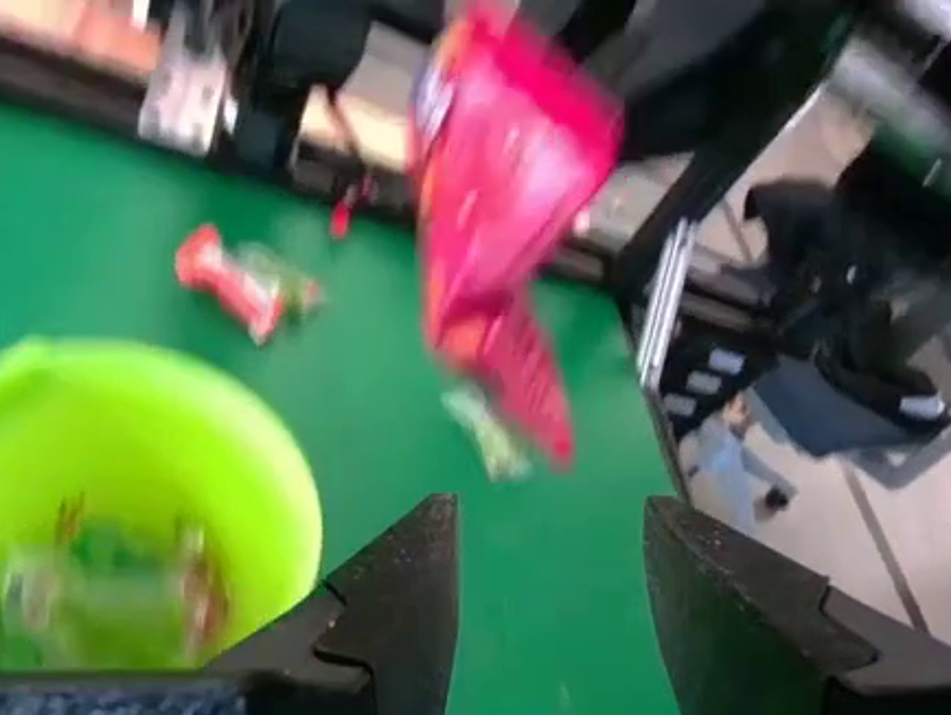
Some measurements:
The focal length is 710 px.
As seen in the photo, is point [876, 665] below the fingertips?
yes
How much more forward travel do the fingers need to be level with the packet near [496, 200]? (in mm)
22 millimeters
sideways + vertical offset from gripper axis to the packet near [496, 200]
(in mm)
left 9 millimeters / up 47 millimeters
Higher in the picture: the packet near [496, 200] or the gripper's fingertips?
the packet near [496, 200]
